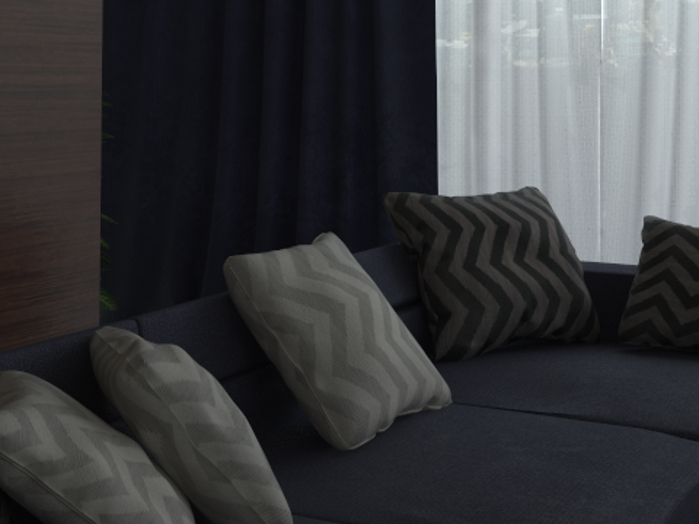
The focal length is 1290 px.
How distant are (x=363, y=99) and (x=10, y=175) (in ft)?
5.37

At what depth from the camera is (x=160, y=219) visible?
5251 mm

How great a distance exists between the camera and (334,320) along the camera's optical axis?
276 centimetres

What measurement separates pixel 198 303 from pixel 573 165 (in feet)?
7.04

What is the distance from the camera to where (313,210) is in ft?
16.0

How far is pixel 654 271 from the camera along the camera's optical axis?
143 inches

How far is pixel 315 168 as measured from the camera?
191 inches

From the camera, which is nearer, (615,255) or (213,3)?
(615,255)

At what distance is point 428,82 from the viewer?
4.63 meters

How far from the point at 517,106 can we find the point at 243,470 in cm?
266

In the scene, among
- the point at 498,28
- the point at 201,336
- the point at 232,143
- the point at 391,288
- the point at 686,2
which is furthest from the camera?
the point at 232,143

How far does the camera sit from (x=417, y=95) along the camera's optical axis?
4.66 m

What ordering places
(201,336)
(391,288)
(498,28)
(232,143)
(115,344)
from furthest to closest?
(232,143) → (498,28) → (391,288) → (201,336) → (115,344)

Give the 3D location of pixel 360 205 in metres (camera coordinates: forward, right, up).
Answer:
(4.85, 0.04, 0.21)

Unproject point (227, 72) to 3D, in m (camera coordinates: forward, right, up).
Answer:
(4.94, -0.47, 0.73)

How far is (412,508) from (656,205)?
2277mm

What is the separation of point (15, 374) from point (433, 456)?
90cm

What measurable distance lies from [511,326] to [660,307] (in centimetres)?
41

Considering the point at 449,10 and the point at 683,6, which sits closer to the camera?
the point at 683,6

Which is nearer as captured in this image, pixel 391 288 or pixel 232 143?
pixel 391 288

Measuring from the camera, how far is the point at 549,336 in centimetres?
370

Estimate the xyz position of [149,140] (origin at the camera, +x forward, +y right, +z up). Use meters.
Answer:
(5.19, -0.81, 0.49)

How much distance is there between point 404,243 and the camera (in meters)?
3.61
